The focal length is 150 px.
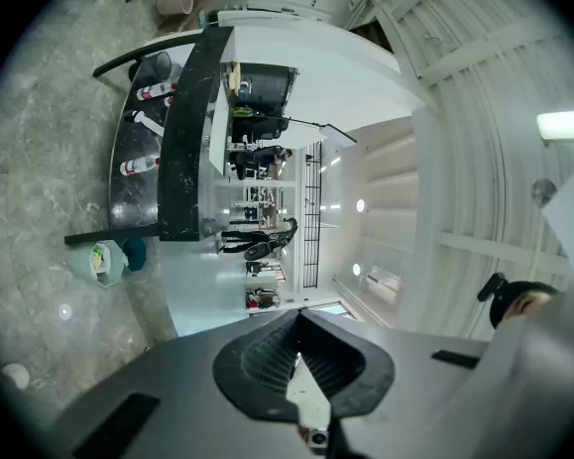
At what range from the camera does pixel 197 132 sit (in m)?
0.436

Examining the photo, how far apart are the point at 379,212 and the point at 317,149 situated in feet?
14.311

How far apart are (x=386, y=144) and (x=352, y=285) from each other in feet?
22.057

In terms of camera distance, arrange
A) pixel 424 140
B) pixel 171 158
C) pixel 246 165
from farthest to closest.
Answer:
pixel 246 165 > pixel 424 140 > pixel 171 158

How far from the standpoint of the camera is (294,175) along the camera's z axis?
6.741 meters

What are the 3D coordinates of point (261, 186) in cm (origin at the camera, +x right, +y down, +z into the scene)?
(-122.6, -201.9, 693.5)

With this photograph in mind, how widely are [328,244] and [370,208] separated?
2708mm

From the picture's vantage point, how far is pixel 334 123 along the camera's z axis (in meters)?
2.860

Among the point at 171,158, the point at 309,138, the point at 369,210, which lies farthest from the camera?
the point at 369,210

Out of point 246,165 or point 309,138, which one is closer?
point 246,165

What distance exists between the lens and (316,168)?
7.143 metres

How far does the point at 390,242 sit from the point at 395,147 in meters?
3.964

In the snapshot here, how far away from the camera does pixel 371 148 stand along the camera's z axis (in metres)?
5.962

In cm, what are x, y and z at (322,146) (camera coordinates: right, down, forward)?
(174.3, -422.8, 689.3)

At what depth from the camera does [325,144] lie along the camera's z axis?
6.827 m

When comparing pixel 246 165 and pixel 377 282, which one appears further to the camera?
pixel 377 282

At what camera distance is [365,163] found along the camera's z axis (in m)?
6.470

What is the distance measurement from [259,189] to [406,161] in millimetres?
6282

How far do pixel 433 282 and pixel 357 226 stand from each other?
6.064 meters

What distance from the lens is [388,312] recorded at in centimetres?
450.5

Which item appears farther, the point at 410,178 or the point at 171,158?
the point at 410,178

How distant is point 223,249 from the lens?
8.589 ft

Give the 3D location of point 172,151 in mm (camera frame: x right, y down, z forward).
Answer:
(-405, -277, 428)
